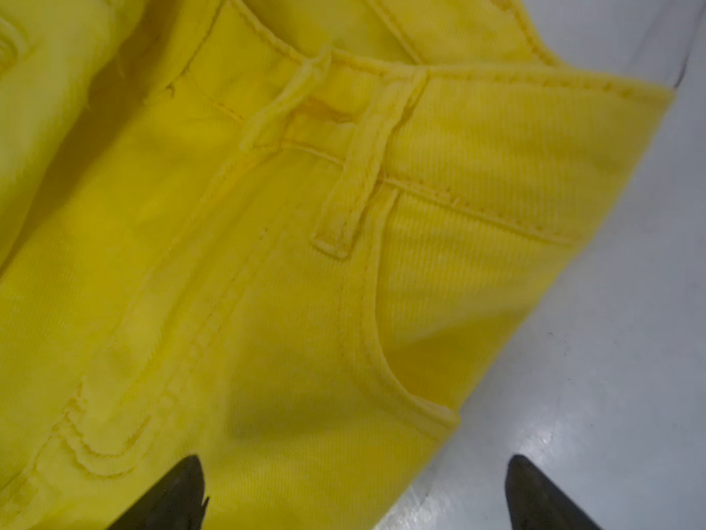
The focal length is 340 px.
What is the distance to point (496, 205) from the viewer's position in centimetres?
8.4

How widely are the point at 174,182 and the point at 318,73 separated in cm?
6.2

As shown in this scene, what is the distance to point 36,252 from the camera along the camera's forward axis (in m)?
0.124

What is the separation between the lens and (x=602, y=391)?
0.112 m

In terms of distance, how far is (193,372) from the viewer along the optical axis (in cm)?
11.1

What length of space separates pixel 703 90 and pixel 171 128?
17.7cm

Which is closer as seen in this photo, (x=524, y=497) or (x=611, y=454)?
(x=524, y=497)

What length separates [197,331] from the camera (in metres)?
0.112

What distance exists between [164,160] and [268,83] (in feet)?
0.149

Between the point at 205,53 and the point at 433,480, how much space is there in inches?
6.31

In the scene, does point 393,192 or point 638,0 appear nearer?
point 393,192

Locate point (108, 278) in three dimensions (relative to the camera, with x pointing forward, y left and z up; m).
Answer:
(0.125, 0.090, -0.005)

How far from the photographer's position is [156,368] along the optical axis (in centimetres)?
11.6

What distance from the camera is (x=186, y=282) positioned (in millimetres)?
116

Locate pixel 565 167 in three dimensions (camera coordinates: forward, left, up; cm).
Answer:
(7.9, -4.9, 2.1)

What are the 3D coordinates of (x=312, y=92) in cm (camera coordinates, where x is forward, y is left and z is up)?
(11.2, 1.3, 5.2)

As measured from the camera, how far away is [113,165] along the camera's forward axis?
0.125 m

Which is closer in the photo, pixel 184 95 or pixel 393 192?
pixel 393 192

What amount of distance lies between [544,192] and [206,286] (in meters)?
0.102

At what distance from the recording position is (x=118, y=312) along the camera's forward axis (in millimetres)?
124
